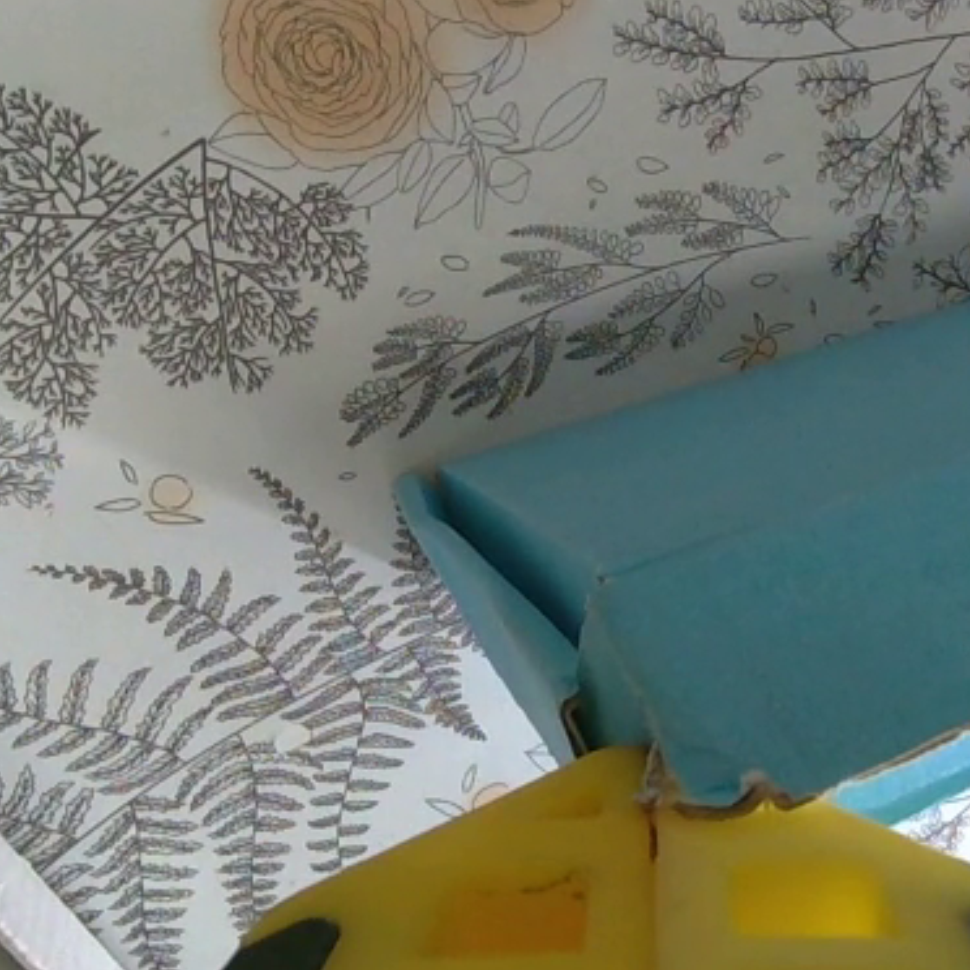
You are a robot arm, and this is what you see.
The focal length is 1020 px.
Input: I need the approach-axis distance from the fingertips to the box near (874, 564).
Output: 1.4 centimeters.
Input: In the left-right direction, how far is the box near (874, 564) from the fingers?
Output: Right 2.1 centimeters.
